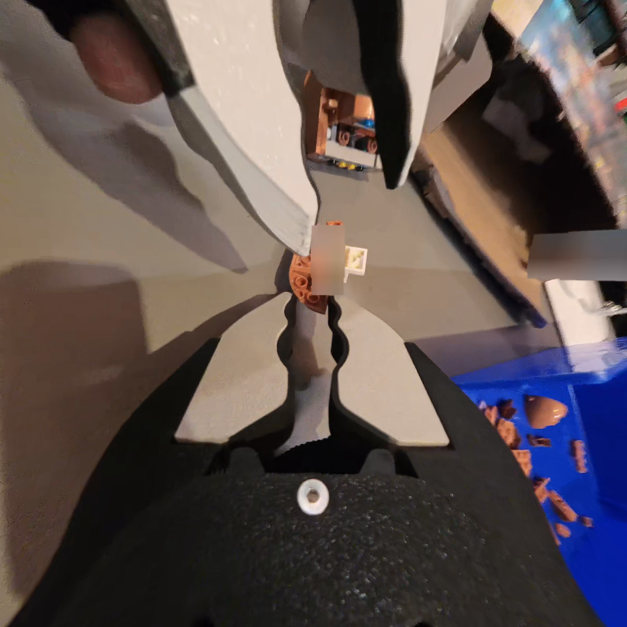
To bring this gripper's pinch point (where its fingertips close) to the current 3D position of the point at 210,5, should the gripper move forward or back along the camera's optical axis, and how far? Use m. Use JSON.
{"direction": "back", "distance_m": 0.095}

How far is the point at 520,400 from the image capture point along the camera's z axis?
10.03 inches

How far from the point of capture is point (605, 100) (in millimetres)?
333

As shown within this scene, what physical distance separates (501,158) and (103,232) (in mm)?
425

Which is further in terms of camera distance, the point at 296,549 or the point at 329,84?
the point at 329,84

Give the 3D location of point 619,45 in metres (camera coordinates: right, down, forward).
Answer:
(2.915, -2.554, 2.507)

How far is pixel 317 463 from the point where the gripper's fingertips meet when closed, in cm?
9.2

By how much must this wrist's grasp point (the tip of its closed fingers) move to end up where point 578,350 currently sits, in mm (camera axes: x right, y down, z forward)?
(232, 41, 86)

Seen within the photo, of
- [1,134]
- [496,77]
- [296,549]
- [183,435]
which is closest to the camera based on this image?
[296,549]

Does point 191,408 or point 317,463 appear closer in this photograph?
point 191,408

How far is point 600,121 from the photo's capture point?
0.969 feet

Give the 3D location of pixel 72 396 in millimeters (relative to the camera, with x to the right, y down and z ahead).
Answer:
(-95, 33, 104)

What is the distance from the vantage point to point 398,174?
0.11m

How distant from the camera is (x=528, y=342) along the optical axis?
0.29m

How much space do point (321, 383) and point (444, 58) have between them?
28.4 cm

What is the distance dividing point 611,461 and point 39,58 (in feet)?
1.81

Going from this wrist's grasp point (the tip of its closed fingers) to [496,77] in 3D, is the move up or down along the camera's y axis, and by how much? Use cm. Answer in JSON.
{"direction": "up", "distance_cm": 28.3}

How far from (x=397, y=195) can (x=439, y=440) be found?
211mm

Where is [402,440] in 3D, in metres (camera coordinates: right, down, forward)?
(0.022, 0.031, 0.064)

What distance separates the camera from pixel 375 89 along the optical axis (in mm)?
91

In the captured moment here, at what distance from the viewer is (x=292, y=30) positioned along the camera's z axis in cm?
19.9

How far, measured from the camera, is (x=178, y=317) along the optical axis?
0.13m

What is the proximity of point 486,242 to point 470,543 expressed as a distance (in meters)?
0.30

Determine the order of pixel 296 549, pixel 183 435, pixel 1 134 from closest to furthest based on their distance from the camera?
pixel 296 549, pixel 183 435, pixel 1 134

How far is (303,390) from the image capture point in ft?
0.50

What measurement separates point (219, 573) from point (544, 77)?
1.152ft

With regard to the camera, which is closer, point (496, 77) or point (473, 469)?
point (473, 469)
